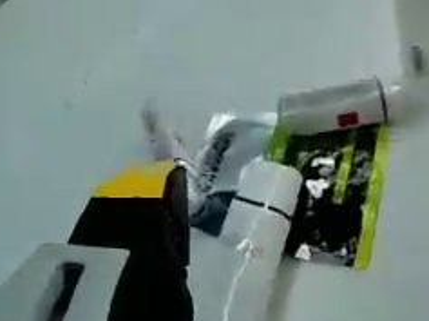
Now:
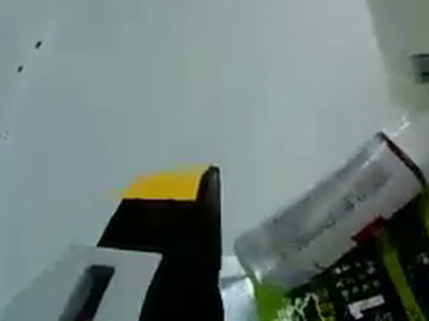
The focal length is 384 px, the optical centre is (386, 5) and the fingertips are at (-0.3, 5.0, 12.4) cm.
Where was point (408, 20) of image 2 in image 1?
[414, 28]
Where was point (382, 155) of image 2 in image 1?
[373, 90]
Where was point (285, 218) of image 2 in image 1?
[312, 95]
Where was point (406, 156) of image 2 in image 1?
[382, 93]
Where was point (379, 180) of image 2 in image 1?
[364, 96]
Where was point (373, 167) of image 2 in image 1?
[365, 94]
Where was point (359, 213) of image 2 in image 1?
[346, 104]
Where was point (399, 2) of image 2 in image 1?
[411, 17]
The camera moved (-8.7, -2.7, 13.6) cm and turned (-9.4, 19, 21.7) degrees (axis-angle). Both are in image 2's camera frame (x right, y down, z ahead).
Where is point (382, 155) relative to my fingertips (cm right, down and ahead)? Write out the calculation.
Same point in image 1: (373, 90)
Lens distortion: small
Corrected for the turn = (373, 90) rotated by (9.4, -19, -21.7) degrees = (267, 53)
Parallax in x = 267 - 382 = -115 px
Pixels from centre = 267 - 386 = -119 px
Depth = (focal length * move right - pixels from centre * move ahead) / parallax = (384 * (-8.7) - (-119) * 13.6) / (-115) = (-3340.8 - (-1618.4)) / (-115) = -1722.4 / (-115) = 15.0 cm
Right of the camera ~ -0.1 cm
Down from the camera ~ 6.2 cm
From the fingertips = (right, down, depth) - fingertips = (-0.1, 6.2, 15.0) - (-0.3, 5.0, 12.4) = (0.2, 1.2, 2.6) cm
Between the fingers? no
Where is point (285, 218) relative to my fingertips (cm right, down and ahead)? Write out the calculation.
Same point in image 1: (312, 95)
Lens distortion: too large to triangulate
Estimated depth ~ 13.0 cm
Right of the camera ~ -4.0 cm
Down from the camera ~ 8.3 cm
From the fingertips = (right, down, depth) - fingertips = (-4.0, 8.3, 13.0) - (-0.3, 5.0, 12.4) = (-3.7, 3.3, 0.6) cm
Between the fingers? no
